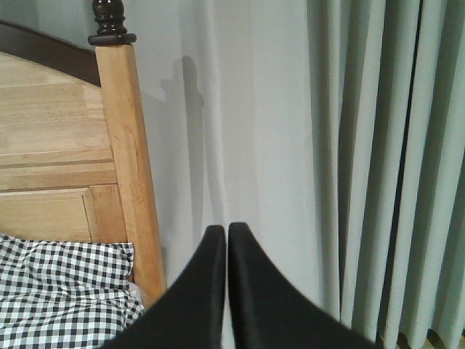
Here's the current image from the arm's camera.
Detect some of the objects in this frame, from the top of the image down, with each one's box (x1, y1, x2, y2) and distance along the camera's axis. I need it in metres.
wooden bed headboard: [0, 0, 166, 306]; 0.786 m
light gray curtain: [126, 0, 465, 349]; 0.927 m
black checkered pillow: [0, 234, 143, 348]; 0.743 m

